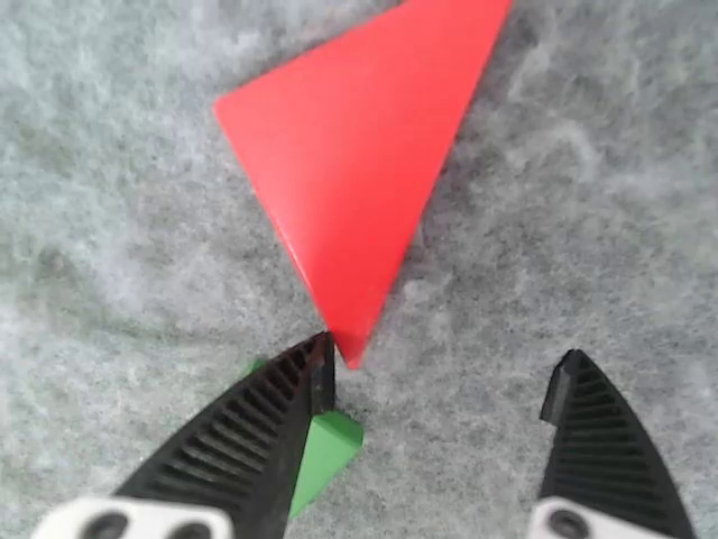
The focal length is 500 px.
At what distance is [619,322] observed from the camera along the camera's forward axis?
13.0 centimetres

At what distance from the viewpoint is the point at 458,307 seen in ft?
0.42

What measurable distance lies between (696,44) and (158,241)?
0.425 ft

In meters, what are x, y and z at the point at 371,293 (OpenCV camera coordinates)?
(0.001, 0.006, 0.119)

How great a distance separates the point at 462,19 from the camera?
9.9 centimetres

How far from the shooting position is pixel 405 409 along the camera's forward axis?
14.0 centimetres

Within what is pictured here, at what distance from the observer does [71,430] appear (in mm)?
144

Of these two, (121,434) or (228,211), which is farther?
(121,434)

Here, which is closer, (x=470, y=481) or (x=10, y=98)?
(x=10, y=98)

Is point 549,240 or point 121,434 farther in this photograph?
point 121,434

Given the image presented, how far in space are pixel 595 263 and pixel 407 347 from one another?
0.05 m

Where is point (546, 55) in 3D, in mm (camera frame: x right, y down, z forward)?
(38, -46, 109)

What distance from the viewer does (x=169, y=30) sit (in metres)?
0.11

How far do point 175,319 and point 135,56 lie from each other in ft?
0.21

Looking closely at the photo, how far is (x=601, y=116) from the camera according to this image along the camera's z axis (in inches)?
4.45

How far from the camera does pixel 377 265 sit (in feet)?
0.38

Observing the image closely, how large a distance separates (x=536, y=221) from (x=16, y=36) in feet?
0.41

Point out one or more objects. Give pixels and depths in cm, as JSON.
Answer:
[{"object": "red triangle", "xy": [359, 168], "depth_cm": 10.9}]
